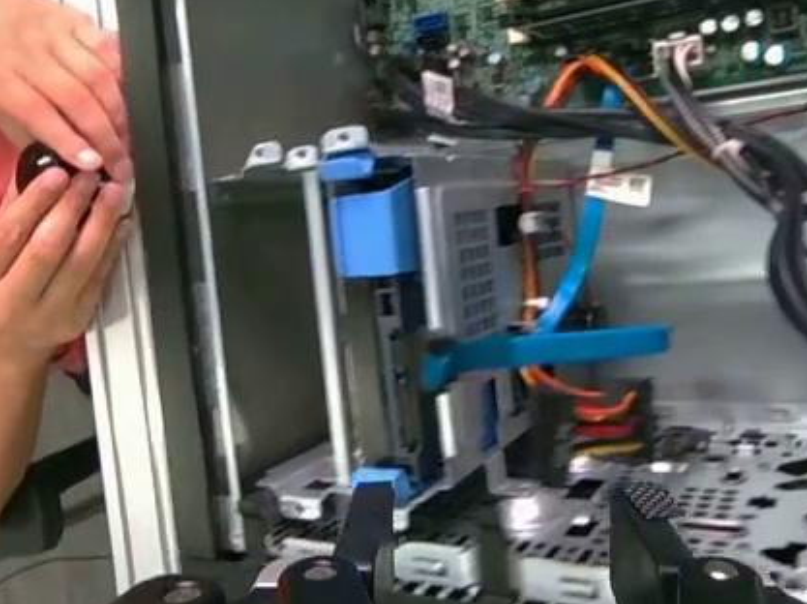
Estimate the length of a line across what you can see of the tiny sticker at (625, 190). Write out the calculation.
Real size ≈ 2.5 cm
Opposite edges: (587, 190), (651, 190)
Size in pixels = 651 - 587 = 64 px
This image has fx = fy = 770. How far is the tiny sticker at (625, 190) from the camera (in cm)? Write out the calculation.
Depth = focal length · real size / size in pixels = 770 · 2.5 / 64 = 30.1 cm
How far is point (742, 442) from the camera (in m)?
0.32
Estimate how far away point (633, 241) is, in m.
0.37
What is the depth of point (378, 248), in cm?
24.5
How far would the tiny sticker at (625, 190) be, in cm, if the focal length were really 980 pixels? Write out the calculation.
Depth = focal length · real size / size in pixels = 980 · 2.5 / 64 = 38.3 cm
